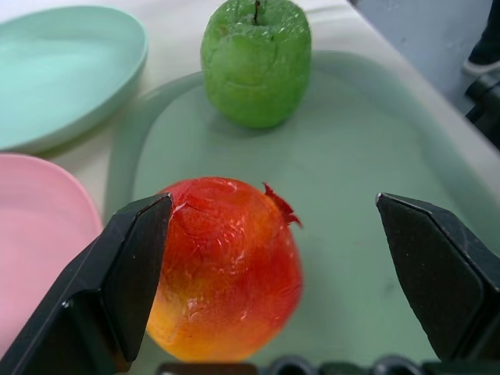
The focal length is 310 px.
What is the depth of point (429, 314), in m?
0.077
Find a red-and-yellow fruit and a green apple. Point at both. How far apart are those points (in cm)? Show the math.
Red-and-yellow fruit: at (225, 266), depth ≈ 10.0 cm
Green apple: at (257, 58), depth ≈ 15.3 cm
Gap across the image ≈ 9.1 cm
Depth gap = 15.3 - 10.0 = 5.3 cm
Total distance = √(gap across the image² + depth gap²) = √(9.1² + 5.3²) = 10.5 cm
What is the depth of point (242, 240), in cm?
10.4
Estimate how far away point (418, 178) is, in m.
0.168
